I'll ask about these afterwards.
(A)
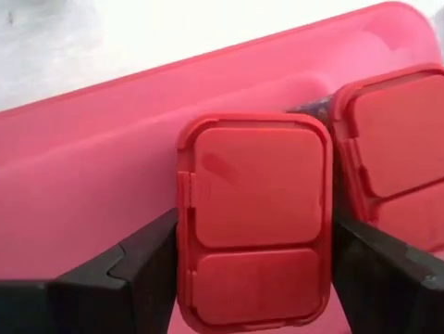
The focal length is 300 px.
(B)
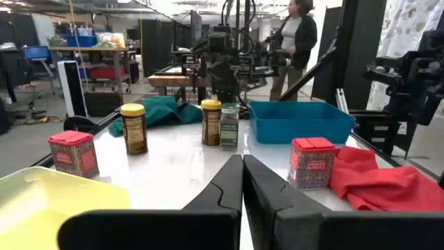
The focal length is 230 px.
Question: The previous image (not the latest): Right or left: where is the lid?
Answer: Right

